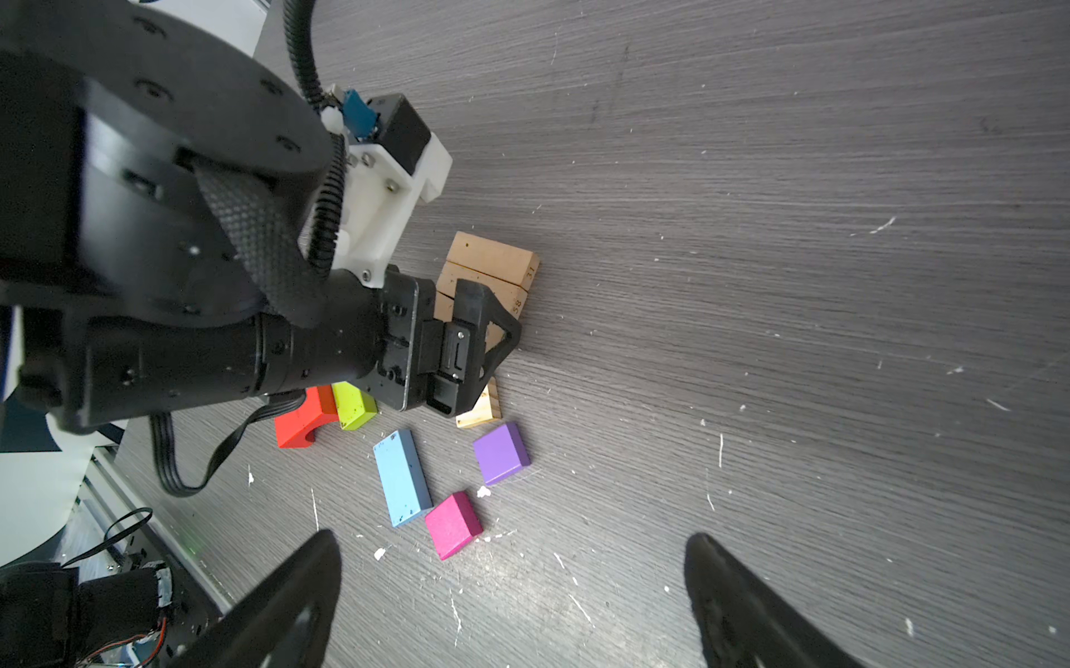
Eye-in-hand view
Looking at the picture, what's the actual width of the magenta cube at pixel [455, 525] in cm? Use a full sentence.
To grasp the magenta cube at pixel [455, 525], the gripper must open about 3.3 cm.
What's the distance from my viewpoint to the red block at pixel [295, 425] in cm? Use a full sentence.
Measured from the camera, the red block at pixel [295, 425] is 32.6 cm away.
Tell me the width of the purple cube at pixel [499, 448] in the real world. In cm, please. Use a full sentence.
To grasp the purple cube at pixel [499, 448], the gripper must open about 3.3 cm.
